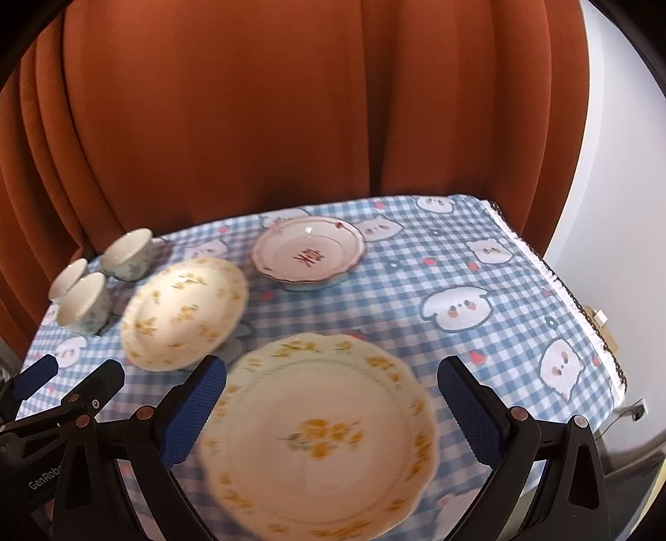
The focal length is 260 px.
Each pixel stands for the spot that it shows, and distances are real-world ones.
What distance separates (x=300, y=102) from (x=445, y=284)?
40.1cm

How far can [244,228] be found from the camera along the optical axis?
1.652 feet

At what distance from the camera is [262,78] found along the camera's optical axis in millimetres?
328

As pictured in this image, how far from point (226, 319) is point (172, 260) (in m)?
0.261

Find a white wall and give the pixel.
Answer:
(616, 167)

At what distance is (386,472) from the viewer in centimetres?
17.8

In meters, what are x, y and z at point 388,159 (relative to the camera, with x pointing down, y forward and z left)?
(-0.274, 0.500, -0.125)

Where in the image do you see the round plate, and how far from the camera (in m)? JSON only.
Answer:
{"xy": [183, 312], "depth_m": 0.329}

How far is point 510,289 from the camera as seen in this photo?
34.4 cm

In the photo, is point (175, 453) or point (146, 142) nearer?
point (175, 453)

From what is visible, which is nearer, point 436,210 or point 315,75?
point 315,75

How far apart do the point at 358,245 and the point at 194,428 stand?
1.129ft

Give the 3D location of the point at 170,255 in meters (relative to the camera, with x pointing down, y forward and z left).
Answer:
(-0.062, 0.452, 0.331)

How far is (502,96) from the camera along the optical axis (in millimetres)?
370

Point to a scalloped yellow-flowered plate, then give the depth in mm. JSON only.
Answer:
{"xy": [321, 437], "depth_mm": 211}

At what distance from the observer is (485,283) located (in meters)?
0.360

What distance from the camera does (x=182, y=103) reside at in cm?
32.2

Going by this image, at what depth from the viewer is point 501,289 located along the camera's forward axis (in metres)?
0.343

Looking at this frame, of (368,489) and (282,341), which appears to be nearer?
(368,489)

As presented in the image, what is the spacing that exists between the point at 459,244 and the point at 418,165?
0.214 metres
